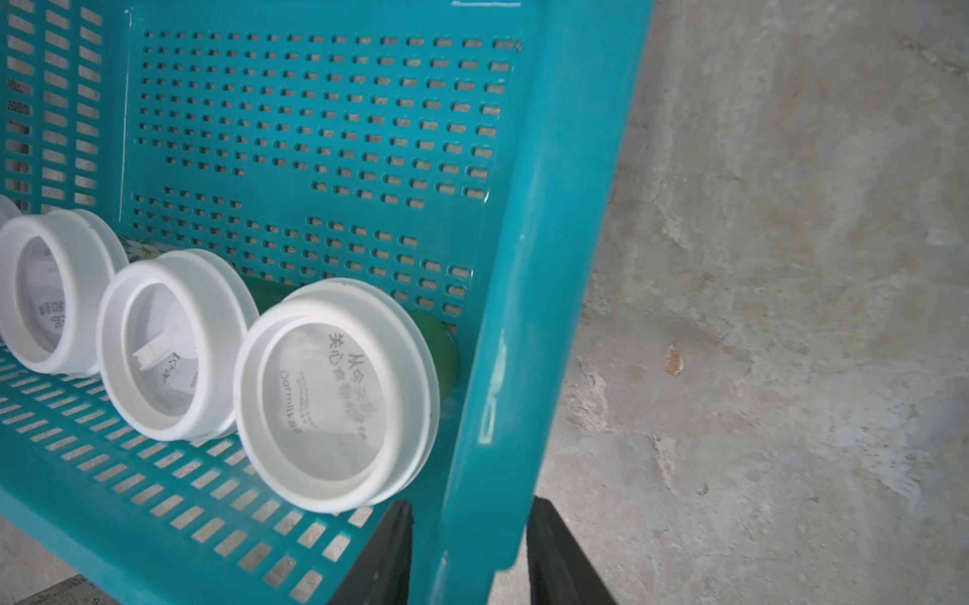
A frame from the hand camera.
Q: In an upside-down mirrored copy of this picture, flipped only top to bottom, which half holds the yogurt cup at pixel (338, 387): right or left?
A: left
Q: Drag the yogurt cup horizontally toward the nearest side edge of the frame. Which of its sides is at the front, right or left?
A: left
